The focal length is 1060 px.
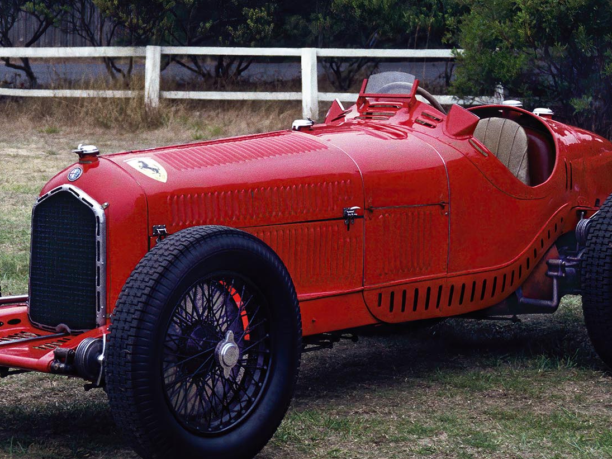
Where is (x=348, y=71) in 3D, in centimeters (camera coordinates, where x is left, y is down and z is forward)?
(-69, -257, 1734)

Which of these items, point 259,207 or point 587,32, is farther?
point 587,32

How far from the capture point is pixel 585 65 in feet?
43.9

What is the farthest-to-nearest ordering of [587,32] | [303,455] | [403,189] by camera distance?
[587,32] > [403,189] > [303,455]

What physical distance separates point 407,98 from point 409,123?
0.18 metres

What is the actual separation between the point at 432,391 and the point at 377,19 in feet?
42.6

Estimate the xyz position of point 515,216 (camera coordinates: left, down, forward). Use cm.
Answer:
(-108, -7, 557)

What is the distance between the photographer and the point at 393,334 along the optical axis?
5.88 m

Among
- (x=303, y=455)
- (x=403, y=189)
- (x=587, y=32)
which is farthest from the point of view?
(x=587, y=32)

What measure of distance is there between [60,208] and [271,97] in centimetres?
1117

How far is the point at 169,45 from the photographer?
18064mm

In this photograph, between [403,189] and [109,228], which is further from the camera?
[403,189]

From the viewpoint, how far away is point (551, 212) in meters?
5.79

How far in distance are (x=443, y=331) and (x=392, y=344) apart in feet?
1.47

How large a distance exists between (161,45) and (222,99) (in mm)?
2846

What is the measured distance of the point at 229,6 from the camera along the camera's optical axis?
1761cm

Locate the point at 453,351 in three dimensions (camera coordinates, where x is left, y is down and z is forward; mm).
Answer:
(-812, 672, 5960)

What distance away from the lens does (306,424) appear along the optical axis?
4.55m

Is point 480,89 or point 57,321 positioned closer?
point 57,321

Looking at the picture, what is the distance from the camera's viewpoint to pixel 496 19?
13449 millimetres

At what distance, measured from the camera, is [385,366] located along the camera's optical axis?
5.60 metres

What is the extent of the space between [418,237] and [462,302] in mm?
481

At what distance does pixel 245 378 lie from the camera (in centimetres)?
408
